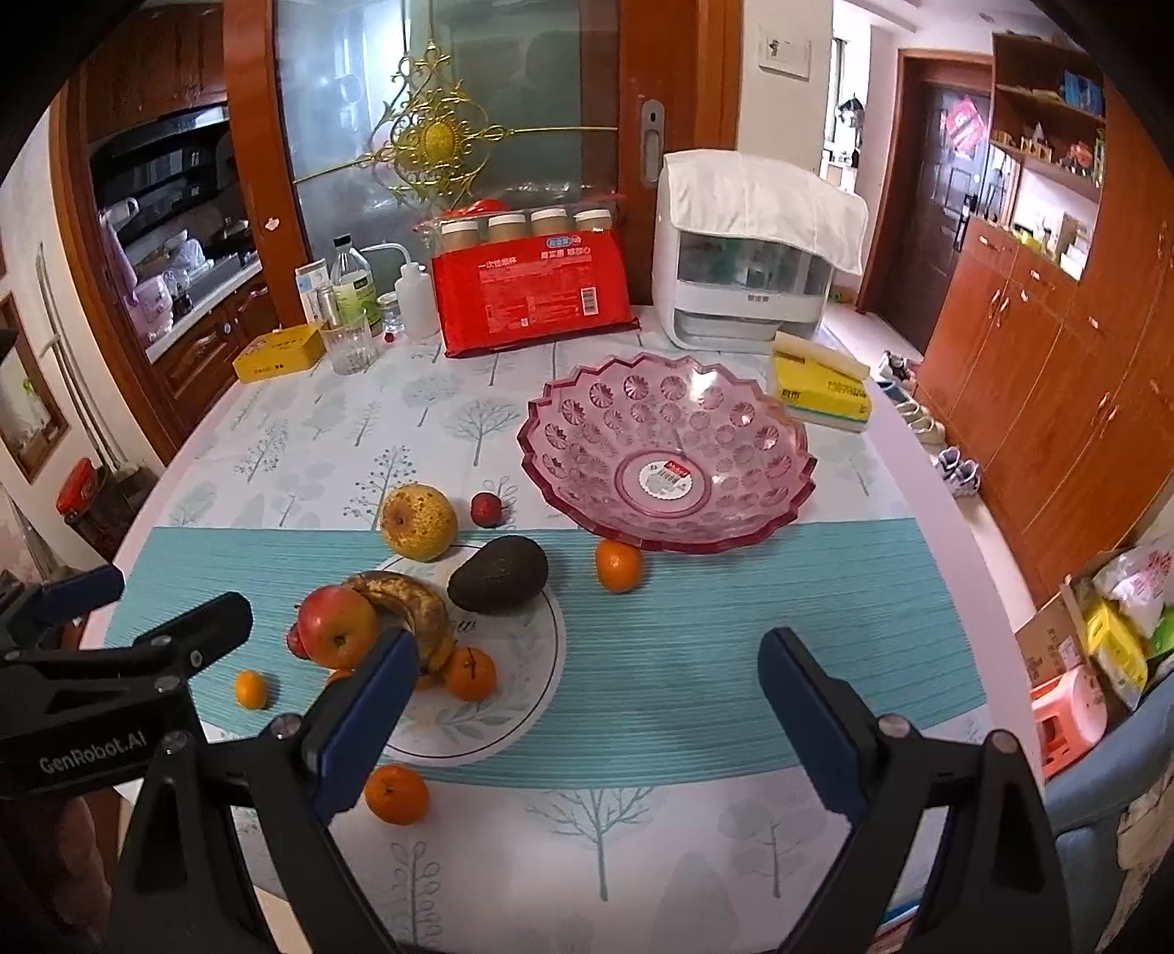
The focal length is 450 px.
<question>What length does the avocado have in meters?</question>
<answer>0.078</answer>
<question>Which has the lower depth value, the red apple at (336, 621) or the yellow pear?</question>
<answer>red apple</answer>
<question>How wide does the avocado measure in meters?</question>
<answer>0.055</answer>
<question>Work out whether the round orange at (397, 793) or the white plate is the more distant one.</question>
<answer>white plate</answer>
